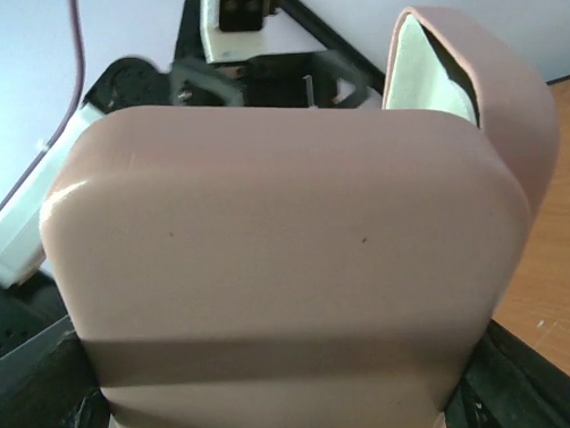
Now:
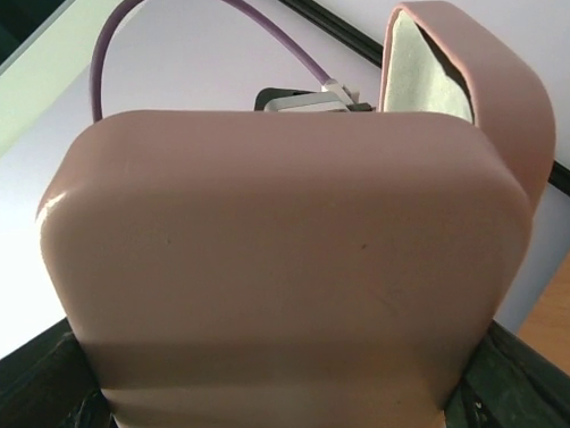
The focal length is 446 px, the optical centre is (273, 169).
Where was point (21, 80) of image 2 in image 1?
out of view
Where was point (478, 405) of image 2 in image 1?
on the gripper
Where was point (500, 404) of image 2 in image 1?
on the gripper
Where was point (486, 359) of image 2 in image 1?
on the gripper
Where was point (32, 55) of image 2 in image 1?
out of view
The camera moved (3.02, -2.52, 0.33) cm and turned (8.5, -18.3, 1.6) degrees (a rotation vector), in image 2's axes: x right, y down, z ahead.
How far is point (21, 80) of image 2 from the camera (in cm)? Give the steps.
In image 1: out of view, so can't triangulate
Depth by eye ~ 110.3 cm
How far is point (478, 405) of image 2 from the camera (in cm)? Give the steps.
In image 1: it moves with the camera, so can't triangulate
Depth by eye ~ 7.2 cm
